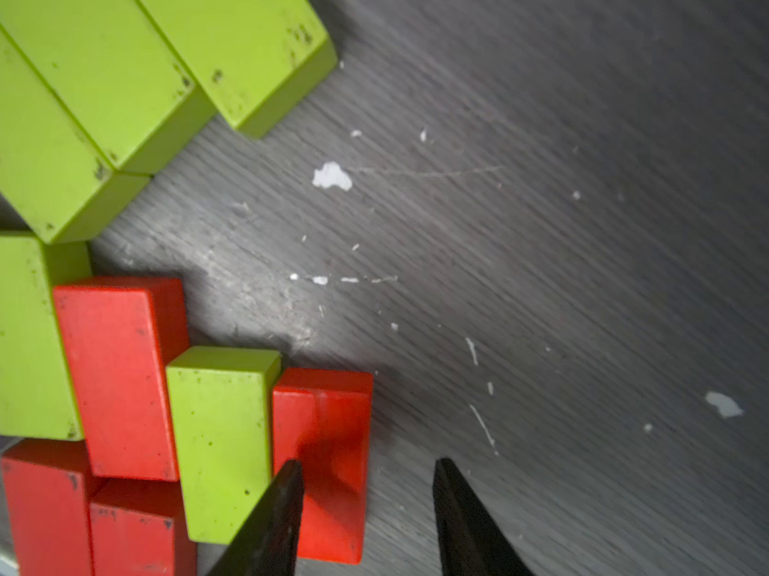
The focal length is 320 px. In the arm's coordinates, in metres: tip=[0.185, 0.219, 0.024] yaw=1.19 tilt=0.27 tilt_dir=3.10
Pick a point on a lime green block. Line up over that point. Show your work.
Lime green block: at (223, 438)
Going straight down, the gripper lands at: (380, 444)
Offset right in the picture: about -0.045 m
Offset up in the picture: about 0.009 m
Picture right, in the arm's axes = (cos(yaw), sin(yaw)) = (cos(1.19), sin(1.19)) = (0.372, 0.928)
Picture up, in the arm's axes = (-sin(yaw), cos(yaw)) = (-0.928, 0.372)
Move = offset right * picture right + offset up * picture up = -0.045 * (0.372, 0.928) + 0.009 * (-0.928, 0.372) = (-0.025, -0.038) m
Goal = tip + move = (0.185, 0.219) + (-0.025, -0.038) = (0.160, 0.181) m
Length of the move = sqrt((-0.025)^2 + (-0.038)^2) = 0.045 m
Already lined up (within 0.02 m)? 0.045 >= 0.02, so no
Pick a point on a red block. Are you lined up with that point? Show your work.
Red block: at (328, 423)
Going straight down, the gripper lands at: (380, 444)
Offset right in the picture: about -0.014 m
Offset up in the picture: about 0.015 m
Picture right, in the arm's axes = (cos(yaw), sin(yaw)) = (cos(1.19), sin(1.19)) = (0.372, 0.928)
Picture up, in the arm's axes = (-sin(yaw), cos(yaw)) = (-0.928, 0.372)
Move = offset right * picture right + offset up * picture up = -0.014 * (0.372, 0.928) + 0.015 * (-0.928, 0.372) = (-0.019, -0.007) m
Goal = tip + move = (0.185, 0.219) + (-0.019, -0.007) = (0.166, 0.212) m
Length of the move = sqrt((-0.019)^2 + (-0.007)^2) = 0.02025 m
Lined up (within 0.02 m)? 0.02025 >= 0.02, so no
